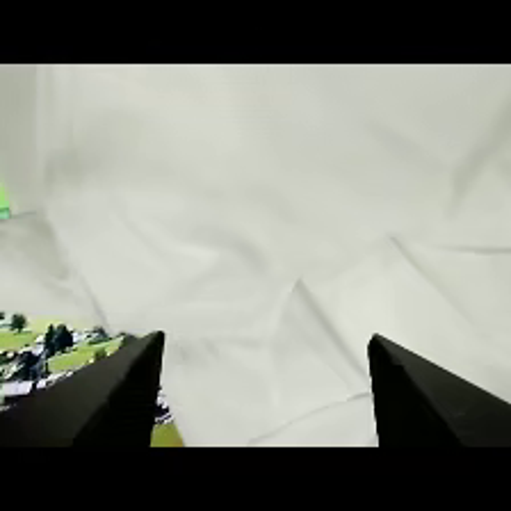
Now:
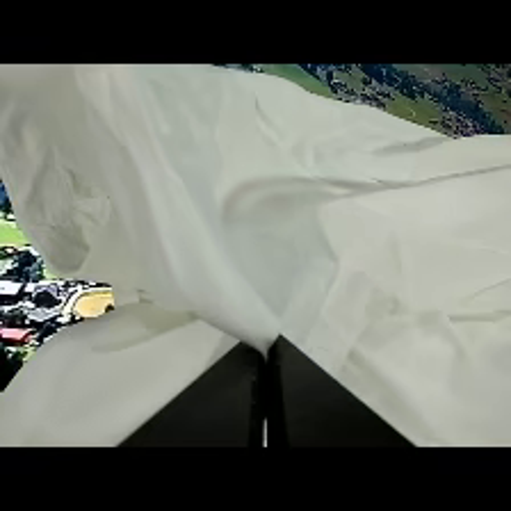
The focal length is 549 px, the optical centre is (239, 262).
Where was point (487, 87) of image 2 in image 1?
out of view
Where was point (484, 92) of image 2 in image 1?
out of view
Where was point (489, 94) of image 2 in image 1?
out of view
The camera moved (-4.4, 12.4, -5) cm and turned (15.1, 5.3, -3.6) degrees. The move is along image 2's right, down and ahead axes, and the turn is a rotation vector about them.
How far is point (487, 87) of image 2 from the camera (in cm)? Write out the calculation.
Match in image 1: out of view, so can't triangulate
Estimated depth ≈ 50.9 cm
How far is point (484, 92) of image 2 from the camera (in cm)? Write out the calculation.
Match in image 1: out of view, so can't triangulate
Estimated depth ≈ 50.6 cm
